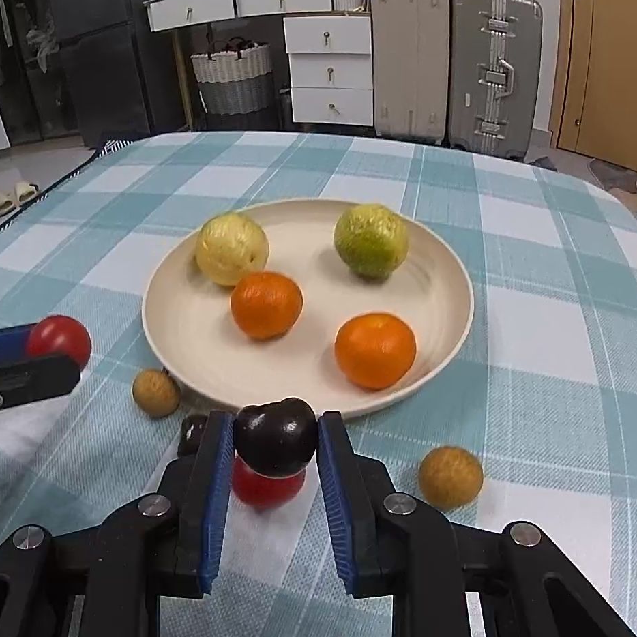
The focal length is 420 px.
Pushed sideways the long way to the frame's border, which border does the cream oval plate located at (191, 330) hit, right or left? right
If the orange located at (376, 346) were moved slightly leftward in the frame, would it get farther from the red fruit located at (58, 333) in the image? no
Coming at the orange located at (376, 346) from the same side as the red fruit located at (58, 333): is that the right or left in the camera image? left
